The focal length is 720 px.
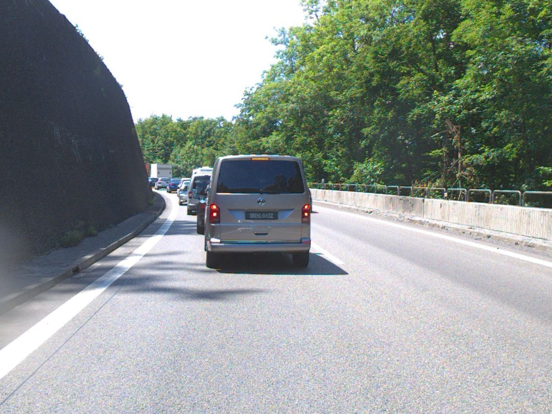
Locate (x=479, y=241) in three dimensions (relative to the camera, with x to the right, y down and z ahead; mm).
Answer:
(5143, 832, 18354)

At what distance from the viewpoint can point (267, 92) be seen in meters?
78.9

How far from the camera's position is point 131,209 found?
2726 cm

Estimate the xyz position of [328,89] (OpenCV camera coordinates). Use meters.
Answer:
(5.04, -10.77, 68.60)

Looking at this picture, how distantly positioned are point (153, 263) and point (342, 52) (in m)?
41.6

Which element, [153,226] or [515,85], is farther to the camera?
[515,85]

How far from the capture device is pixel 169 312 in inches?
327

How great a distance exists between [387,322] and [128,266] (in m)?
6.11

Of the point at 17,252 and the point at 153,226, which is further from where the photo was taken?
the point at 153,226

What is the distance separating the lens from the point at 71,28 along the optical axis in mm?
24176

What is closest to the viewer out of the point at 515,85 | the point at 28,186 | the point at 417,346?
the point at 417,346

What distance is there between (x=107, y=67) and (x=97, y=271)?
78.0 feet

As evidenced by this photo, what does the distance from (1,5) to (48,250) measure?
17.4 feet

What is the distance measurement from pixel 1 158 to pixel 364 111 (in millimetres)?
45725

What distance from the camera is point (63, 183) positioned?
53.3ft

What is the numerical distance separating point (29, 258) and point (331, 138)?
169ft

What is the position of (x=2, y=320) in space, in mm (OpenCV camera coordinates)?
(-2911, 1150, 7585)

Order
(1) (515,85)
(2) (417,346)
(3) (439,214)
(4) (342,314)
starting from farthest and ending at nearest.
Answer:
(1) (515,85), (3) (439,214), (4) (342,314), (2) (417,346)

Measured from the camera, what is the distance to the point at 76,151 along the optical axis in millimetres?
18922

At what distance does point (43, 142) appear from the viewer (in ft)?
50.7

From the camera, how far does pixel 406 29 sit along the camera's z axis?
40.1 metres

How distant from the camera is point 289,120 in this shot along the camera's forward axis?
76.8 meters
